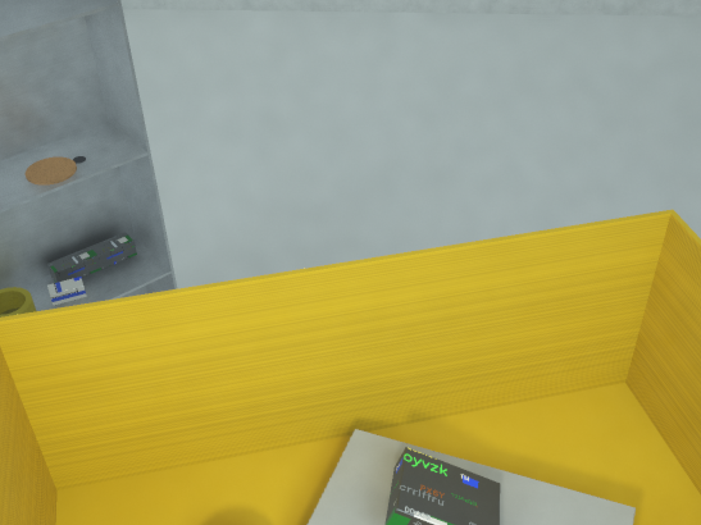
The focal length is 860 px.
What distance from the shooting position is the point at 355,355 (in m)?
0.80

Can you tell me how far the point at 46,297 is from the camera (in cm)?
184.5

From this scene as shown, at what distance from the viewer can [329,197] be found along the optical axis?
268.7 cm

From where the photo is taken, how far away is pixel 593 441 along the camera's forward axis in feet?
2.79

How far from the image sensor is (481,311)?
31.48 inches

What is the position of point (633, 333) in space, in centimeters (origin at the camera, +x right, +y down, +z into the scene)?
(28.5, 7.2, 86.8)

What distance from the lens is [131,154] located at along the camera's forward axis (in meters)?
1.72

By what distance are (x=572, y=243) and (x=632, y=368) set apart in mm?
197

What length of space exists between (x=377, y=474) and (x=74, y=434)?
0.28 metres

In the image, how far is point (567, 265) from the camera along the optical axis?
789 millimetres

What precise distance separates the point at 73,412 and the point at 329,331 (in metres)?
0.24

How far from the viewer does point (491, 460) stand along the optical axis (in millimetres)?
833

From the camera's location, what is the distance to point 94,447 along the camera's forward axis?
790mm

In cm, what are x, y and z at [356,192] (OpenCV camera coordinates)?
(2.0, -21.8, 270.6)

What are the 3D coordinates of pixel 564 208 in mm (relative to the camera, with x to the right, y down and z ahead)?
(644, -163, 2615)
